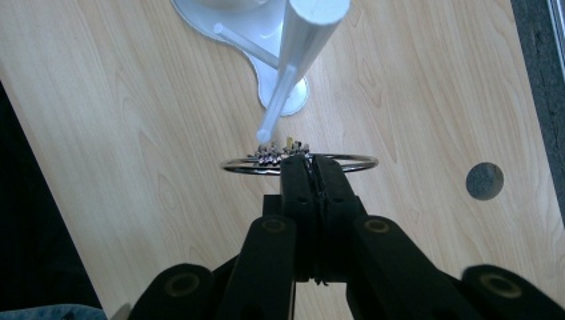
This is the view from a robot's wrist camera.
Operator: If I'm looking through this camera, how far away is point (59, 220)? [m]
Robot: 0.376 metres
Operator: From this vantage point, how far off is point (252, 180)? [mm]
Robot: 352 millimetres
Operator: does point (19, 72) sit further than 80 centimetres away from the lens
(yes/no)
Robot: No
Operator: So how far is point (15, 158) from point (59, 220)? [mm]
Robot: 96 millimetres
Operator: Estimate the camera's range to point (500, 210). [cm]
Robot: 37.4 centimetres
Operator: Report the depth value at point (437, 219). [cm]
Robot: 37.1 centimetres
